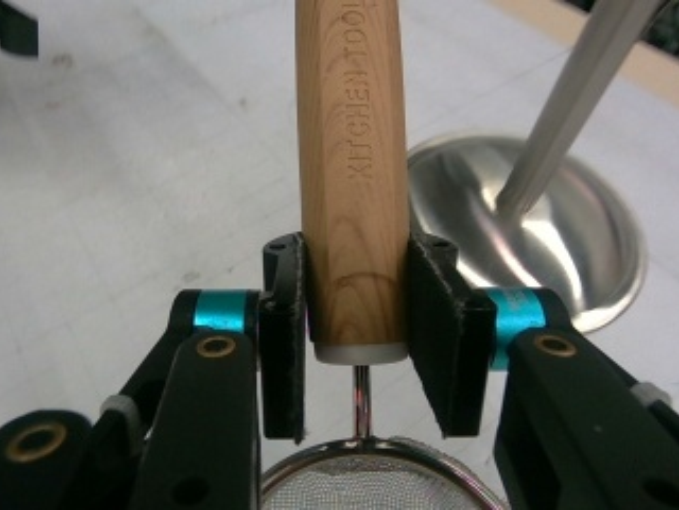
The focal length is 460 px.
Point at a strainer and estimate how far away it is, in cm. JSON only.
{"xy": [366, 472], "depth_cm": 8.4}
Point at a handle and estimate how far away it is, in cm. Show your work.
Pixel: (353, 162)
Endpoints: (302, 184), (406, 179)
Span in the image = sqrt((406 - 302)^2 + (184 - 179)^2) = 104 px
Actual span: about 2.1 cm
Distance = focal length * actual span / span in the image = 460 * 2.1 / 104 = 9.3 cm
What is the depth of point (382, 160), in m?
0.089
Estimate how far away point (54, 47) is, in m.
0.373
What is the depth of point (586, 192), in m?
0.266
